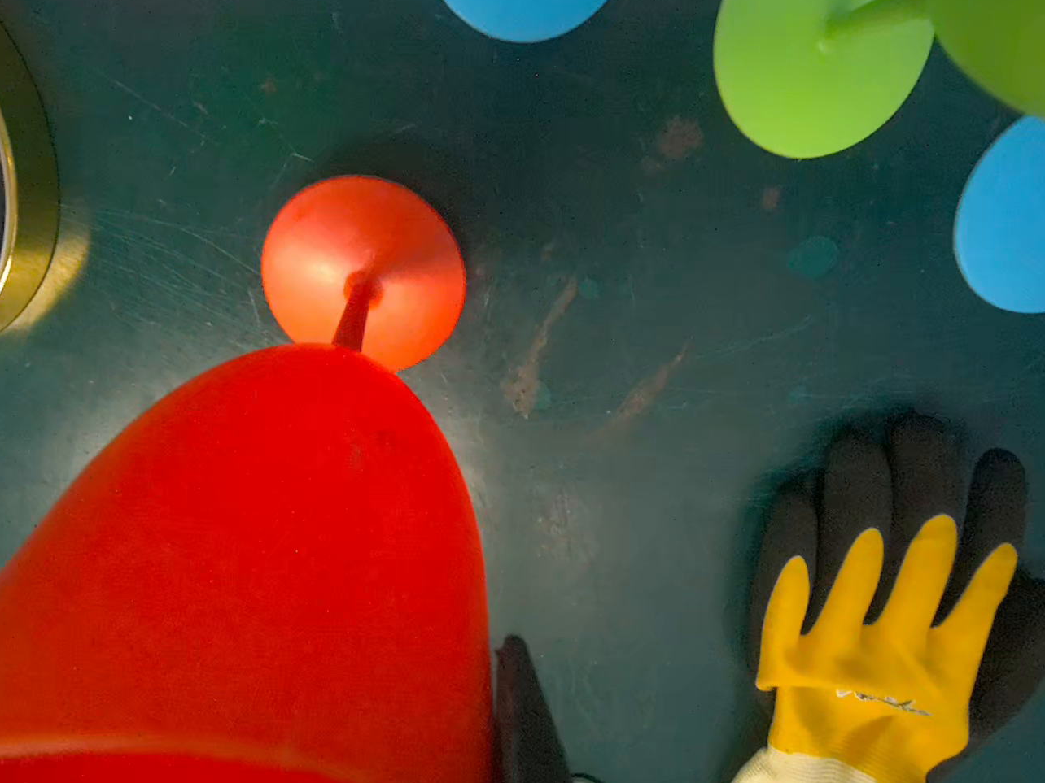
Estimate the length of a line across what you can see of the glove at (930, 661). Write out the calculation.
Physical size ≈ 12.4 cm
Edges: (752, 636), (1040, 678)
Size in the image = √((1040 - 752)² + (678 - 636)²) = 291 px
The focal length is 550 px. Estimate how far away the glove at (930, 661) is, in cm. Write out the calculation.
Distance = focal length × physical size / size in the image = 550 × 12.4 / 291 = 23.4 cm
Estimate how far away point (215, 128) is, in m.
0.20
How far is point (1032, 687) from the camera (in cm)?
23.7
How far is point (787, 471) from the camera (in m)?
0.24
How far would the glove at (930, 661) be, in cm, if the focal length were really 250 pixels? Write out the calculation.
Distance = focal length × physical size / size in the image = 250 × 12.4 / 291 = 10.7 cm
